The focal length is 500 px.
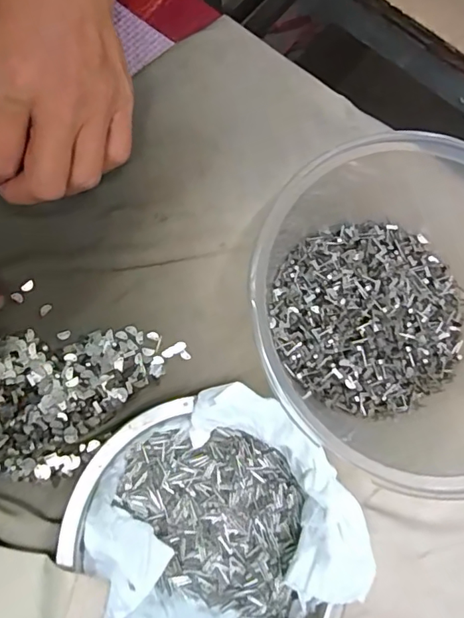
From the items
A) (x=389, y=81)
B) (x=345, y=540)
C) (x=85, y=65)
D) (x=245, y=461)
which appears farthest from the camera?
(x=389, y=81)

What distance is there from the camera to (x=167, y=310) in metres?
0.262

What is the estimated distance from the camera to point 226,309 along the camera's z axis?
266mm

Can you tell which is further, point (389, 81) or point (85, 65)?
point (389, 81)

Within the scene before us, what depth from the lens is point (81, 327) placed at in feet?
0.838

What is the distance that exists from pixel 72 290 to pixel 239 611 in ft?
0.553

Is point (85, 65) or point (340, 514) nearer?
point (85, 65)

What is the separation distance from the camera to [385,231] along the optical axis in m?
0.272

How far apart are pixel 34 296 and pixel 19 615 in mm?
134

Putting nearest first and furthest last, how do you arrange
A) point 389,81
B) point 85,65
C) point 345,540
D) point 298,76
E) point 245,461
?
point 85,65
point 345,540
point 245,461
point 298,76
point 389,81

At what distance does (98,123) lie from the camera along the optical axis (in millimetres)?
225

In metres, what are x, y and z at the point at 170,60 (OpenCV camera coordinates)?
(-0.037, -0.149, 0.279)

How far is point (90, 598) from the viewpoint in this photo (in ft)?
0.725

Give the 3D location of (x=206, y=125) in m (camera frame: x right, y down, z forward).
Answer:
(-0.015, -0.106, 0.275)

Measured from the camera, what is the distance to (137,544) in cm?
24.5

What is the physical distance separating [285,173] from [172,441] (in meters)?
0.154

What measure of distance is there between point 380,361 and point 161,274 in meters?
0.118

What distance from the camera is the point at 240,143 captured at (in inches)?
10.90

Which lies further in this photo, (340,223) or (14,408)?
(340,223)

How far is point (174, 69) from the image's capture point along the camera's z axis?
278 millimetres

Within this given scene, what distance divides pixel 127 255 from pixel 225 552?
0.489ft

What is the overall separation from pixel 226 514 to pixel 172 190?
16.4 centimetres

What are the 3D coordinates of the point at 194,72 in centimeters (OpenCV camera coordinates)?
(-2.2, -14.1, 27.9)
